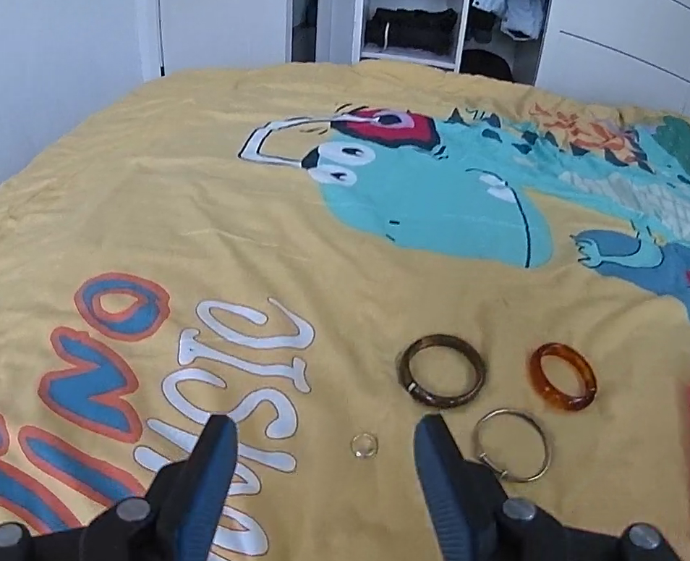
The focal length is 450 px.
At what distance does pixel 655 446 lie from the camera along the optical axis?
12.51 inches

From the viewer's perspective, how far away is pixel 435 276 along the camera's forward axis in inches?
18.44

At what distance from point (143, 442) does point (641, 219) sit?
0.760m

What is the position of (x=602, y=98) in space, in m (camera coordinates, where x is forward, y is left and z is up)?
(1.370, -0.968, 0.698)

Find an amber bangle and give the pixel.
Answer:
[563,376]

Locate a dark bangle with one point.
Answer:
(440, 376)

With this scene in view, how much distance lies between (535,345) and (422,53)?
1446 millimetres

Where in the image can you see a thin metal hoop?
(512,445)

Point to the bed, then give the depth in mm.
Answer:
(189, 197), 545 mm

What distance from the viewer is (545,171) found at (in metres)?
0.711

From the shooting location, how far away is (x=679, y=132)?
91.0 cm

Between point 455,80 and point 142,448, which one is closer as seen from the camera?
point 142,448

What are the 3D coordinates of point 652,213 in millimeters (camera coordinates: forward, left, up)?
(646, -547, 128)

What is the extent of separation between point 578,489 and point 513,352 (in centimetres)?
14.6

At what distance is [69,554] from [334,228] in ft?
1.559

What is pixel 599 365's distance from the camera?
1.289ft

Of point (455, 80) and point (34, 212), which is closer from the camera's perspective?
point (34, 212)

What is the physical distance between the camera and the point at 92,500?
0.794ft

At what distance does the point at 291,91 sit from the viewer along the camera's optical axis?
3.094ft

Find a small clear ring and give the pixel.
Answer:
(364,445)

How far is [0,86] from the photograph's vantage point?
1.119 meters

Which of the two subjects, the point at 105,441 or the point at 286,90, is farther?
the point at 286,90
